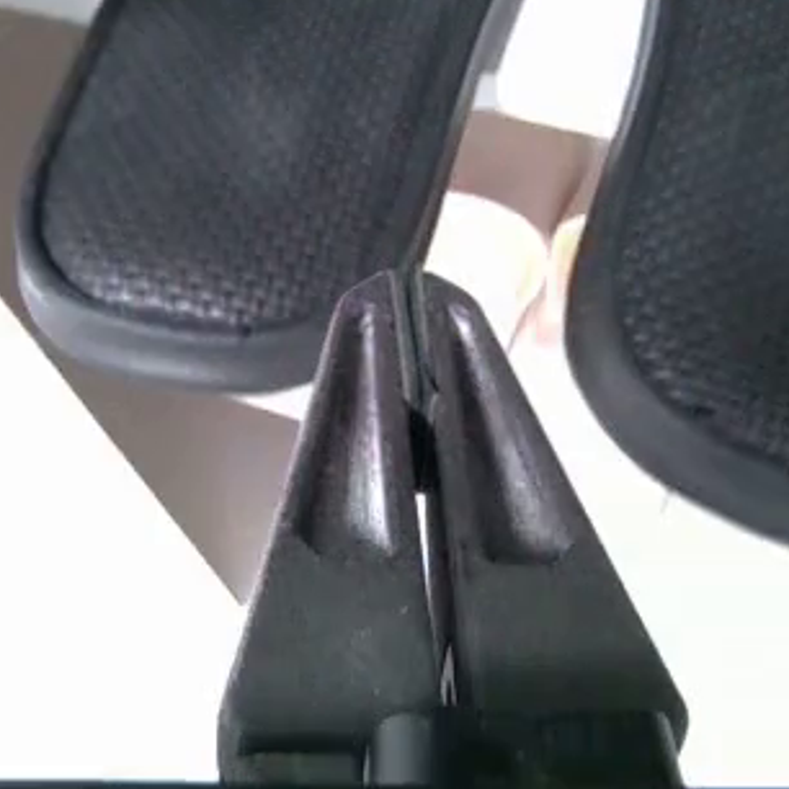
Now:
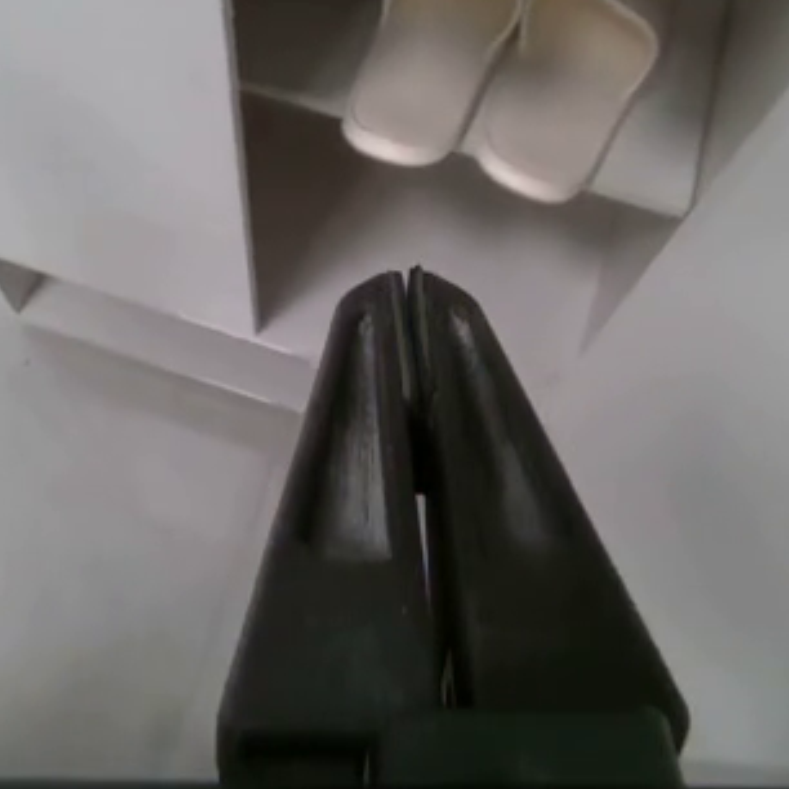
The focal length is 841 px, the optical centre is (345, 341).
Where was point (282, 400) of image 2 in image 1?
hidden
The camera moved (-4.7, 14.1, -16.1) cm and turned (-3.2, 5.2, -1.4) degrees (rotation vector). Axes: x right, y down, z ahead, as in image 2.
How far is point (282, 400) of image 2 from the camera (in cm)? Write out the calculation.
Same point in image 1: hidden, so can't triangulate
Estimated depth ≈ 86.6 cm
